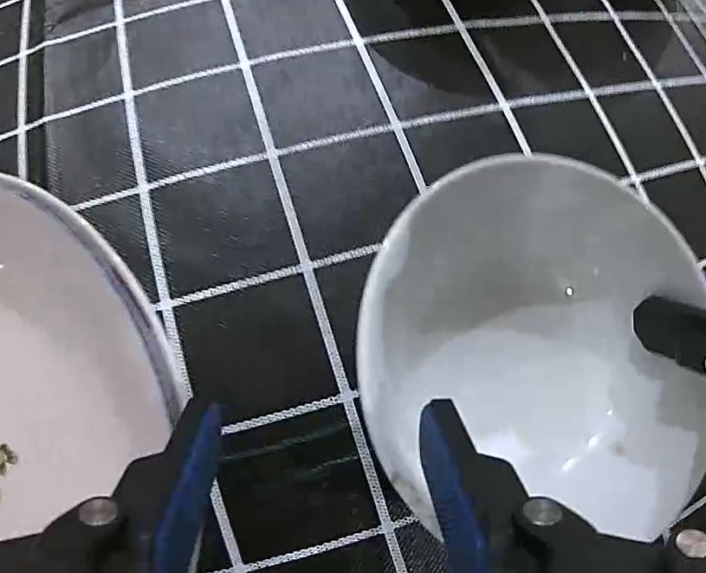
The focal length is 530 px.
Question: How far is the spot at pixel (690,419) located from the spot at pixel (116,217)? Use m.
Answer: Just about 0.205 m.

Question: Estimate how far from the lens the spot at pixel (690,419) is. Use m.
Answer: Roughly 0.134 m from the viewpoint.

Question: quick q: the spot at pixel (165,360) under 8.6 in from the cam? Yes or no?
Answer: yes

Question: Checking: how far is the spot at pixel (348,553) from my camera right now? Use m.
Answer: The spot at pixel (348,553) sits about 0.155 m away.

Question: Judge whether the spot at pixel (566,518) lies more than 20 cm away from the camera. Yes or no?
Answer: no

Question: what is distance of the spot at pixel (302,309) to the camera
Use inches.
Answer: Looks like 6.9 in.

